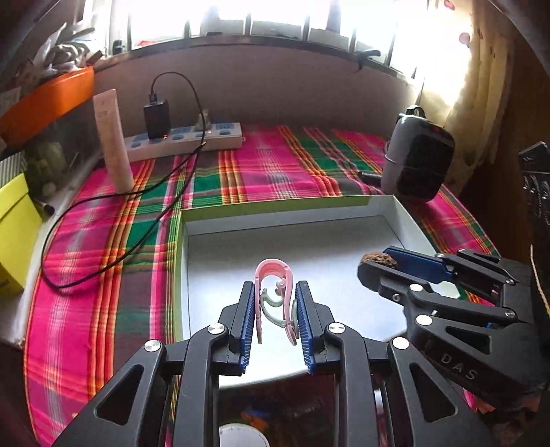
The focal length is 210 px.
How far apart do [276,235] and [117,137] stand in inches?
9.24

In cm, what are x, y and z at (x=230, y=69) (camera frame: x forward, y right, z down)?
(36.3, -9.9, -36.6)

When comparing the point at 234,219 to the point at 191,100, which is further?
the point at 191,100

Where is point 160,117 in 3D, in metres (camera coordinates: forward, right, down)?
(0.285, -0.197, -0.200)

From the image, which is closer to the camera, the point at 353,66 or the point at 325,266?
the point at 325,266

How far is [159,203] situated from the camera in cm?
23.4

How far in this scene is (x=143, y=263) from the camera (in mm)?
176

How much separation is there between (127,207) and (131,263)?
0.096 metres

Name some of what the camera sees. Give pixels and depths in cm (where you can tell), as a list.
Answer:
- black charger (156,118): 28.4 cm
- white power strip (186,141): 30.8 cm
- pink plastic clip (273,275)
- tall pale tube (112,141): 19.0 cm

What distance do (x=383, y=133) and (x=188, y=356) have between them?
73.4cm

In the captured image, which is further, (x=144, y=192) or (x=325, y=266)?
(x=144, y=192)

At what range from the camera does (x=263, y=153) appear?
0.339 m

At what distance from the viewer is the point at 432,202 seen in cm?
31.1

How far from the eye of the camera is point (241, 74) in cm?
37.7

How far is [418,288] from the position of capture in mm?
96

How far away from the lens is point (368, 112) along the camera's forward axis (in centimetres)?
50.9

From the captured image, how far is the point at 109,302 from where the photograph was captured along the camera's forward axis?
0.143m

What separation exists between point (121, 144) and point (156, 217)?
11.5 centimetres
